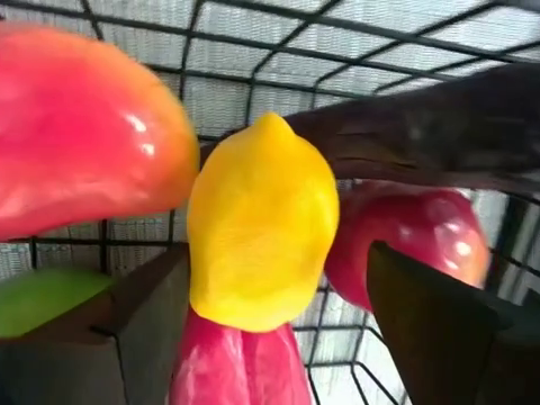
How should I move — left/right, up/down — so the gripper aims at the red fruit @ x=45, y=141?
0.062 m to the left / 0.038 m up

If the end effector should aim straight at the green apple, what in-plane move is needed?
0.080 m to the left / 0.014 m down

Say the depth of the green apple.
0.116 m

